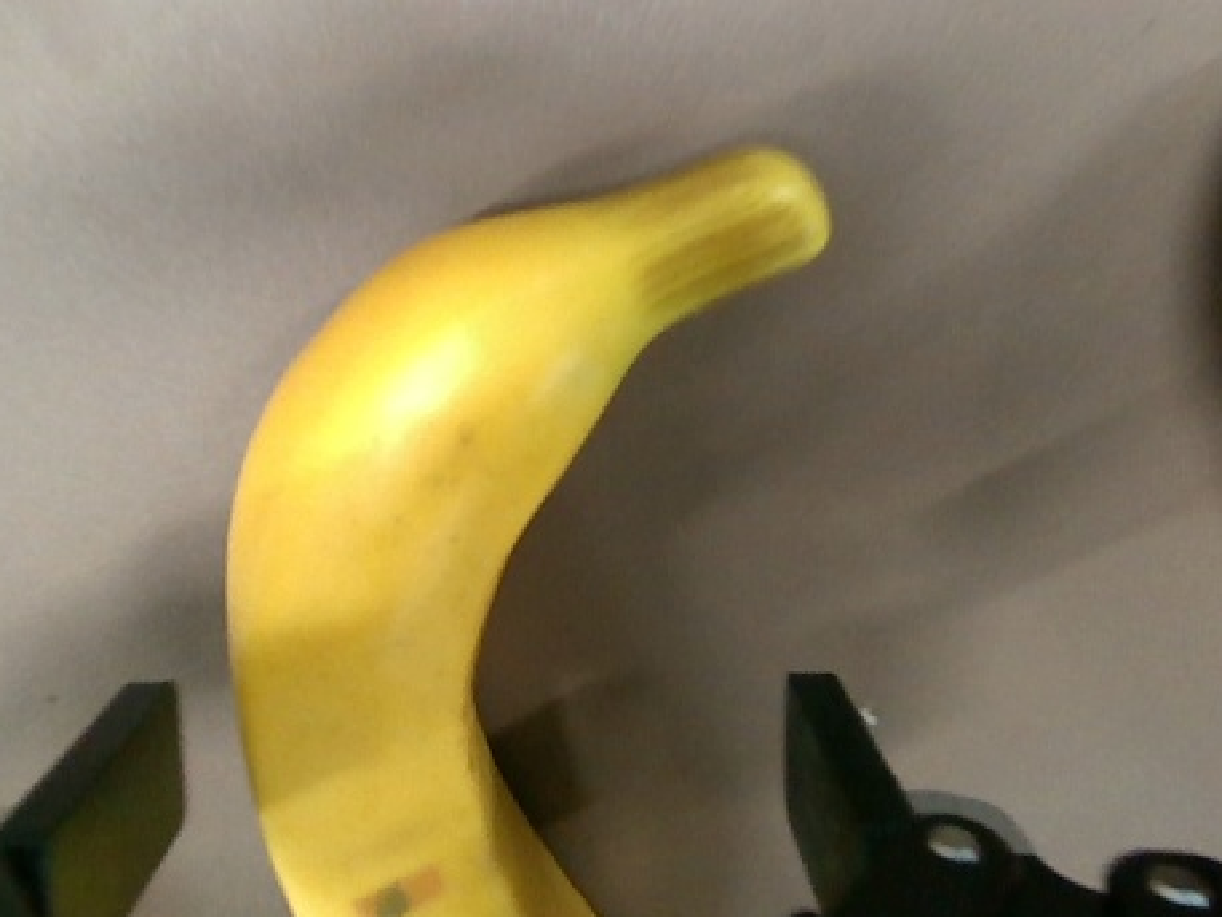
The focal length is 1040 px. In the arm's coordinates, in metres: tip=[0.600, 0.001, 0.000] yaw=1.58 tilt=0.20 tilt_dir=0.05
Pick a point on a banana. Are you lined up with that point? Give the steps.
Banana: at (413, 445)
Going straight down, the gripper lands at: (488, 702)
Offset right in the picture ≈ -0.005 m
Offset up in the picture ≈ 0.056 m
Picture right, in the arm's axes = (cos(yaw), sin(yaw)) = (cos(1.58), sin(1.58)) = (-0.009, 1.000)
Picture up, in the arm's axes = (-sin(yaw), cos(yaw)) = (-1.000, -0.009)
Move = offset right × picture right + offset up × picture up = -0.005 × (-0.009, 1.000) + 0.056 × (-1.000, -0.009) = (-0.056, -0.006) m
New position = tip + move = (0.600, 0.001) + (-0.056, -0.006) = (0.544, -0.005) m
Distance to move = √((-0.056)² + (-0.006)²) = 0.056 m
Lined up (within 0.02 m)? 0.056 ≥ 0.02, so no
